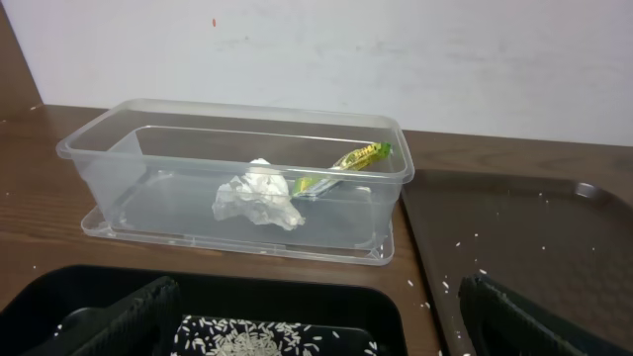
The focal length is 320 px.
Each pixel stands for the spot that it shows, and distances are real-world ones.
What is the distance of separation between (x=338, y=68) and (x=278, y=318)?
445 mm

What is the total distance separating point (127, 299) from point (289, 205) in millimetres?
228

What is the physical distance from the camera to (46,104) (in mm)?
626

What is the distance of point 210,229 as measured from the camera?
33.4 centimetres

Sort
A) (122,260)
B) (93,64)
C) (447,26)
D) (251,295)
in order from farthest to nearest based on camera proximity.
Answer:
(93,64)
(447,26)
(122,260)
(251,295)

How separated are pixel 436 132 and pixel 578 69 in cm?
25.8

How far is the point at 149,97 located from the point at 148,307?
0.63 metres

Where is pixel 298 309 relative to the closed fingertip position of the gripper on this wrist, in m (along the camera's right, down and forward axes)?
(-0.015, 0.072, 0.164)

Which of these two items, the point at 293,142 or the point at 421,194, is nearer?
the point at 293,142

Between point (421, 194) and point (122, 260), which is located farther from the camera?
point (421, 194)

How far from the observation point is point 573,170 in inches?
20.63

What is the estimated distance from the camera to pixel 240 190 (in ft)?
0.98

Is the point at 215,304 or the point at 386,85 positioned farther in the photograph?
the point at 386,85

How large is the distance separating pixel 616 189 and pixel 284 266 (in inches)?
20.30

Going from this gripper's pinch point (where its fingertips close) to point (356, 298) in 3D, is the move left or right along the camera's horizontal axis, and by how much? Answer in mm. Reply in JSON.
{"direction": "right", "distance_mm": 31}

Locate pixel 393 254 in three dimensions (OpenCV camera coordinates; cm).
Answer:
(7.7, 7.8, 33.0)

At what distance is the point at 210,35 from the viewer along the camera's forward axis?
0.55 metres

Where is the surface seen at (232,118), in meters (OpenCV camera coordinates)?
(-0.103, -0.073, 0.389)

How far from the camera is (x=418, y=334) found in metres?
0.26

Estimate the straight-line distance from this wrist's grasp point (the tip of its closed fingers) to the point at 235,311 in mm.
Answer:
195

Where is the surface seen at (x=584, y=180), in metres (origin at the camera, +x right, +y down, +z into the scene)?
(0.416, 0.003, 0.497)

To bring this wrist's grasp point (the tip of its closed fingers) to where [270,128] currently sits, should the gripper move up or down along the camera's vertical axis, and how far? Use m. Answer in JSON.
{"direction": "up", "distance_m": 0.096}

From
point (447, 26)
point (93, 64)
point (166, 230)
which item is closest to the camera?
point (166, 230)

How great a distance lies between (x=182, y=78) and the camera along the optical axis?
23.23 inches

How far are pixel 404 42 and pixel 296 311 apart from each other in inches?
18.72

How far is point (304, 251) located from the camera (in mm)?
334

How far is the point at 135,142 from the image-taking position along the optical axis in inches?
15.48
